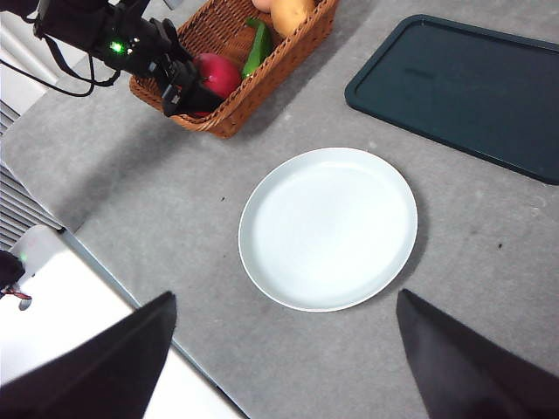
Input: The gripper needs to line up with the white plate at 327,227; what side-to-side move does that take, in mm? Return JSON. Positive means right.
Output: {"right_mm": 43}
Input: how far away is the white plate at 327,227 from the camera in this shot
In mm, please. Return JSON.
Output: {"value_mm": 410}
